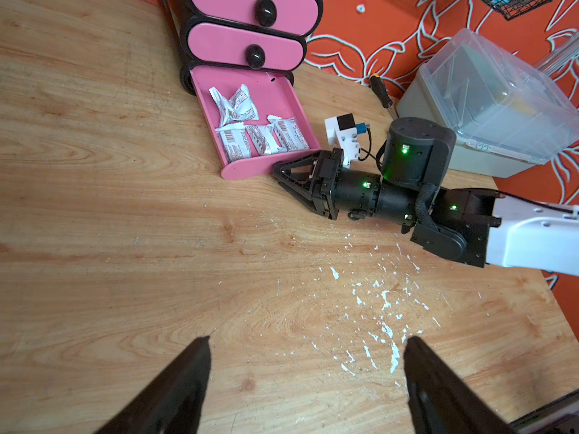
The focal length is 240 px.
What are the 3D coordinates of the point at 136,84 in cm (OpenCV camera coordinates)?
(-22.8, -18.7, 37.4)

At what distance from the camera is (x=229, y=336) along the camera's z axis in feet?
0.93

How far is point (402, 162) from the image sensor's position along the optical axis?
0.889ft

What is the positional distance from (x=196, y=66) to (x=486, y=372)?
66.0 centimetres

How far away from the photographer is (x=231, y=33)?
0.34 meters

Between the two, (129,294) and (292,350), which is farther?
(292,350)

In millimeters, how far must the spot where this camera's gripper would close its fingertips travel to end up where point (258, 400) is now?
223

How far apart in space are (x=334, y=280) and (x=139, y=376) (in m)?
0.25

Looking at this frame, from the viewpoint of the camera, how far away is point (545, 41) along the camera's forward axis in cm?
59.4

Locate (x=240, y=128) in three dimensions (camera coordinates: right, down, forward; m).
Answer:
(-0.077, -0.133, 0.389)

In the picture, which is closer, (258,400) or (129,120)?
(258,400)

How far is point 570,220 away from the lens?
216 millimetres

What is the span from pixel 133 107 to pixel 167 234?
0.622ft

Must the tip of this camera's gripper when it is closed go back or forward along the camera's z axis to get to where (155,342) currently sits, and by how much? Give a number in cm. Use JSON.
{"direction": "forward", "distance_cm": 16.2}

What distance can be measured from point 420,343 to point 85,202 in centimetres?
34.6

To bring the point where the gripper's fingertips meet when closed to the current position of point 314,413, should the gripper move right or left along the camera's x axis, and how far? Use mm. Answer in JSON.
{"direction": "right", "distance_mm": 23}

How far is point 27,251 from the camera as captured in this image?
0.25m

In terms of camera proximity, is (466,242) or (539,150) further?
(539,150)

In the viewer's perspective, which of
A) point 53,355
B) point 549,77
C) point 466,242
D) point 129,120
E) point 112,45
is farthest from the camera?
point 549,77

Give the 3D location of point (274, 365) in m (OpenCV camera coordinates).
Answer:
(-0.017, 0.161, 0.287)

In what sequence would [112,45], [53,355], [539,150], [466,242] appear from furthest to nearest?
[539,150], [112,45], [466,242], [53,355]

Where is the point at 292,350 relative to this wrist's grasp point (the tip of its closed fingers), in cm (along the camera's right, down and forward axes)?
(-0.1, 10.4, 20.5)

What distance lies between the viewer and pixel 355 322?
13.61 inches

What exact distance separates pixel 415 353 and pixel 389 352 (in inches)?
12.28

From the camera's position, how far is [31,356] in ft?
0.74

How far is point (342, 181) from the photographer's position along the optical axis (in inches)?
12.76

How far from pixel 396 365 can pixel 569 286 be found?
609 mm
